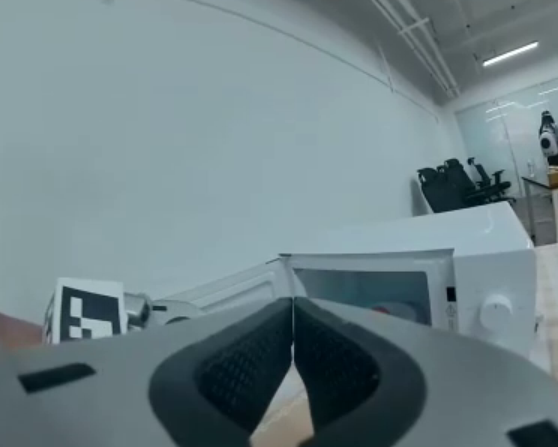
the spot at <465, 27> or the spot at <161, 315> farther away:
The spot at <465, 27>.
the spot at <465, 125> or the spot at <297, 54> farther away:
The spot at <465, 125>.
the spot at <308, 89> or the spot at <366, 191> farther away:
The spot at <366, 191>.
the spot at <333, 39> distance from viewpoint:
1.41 meters.
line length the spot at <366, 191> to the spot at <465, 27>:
4.39 meters.
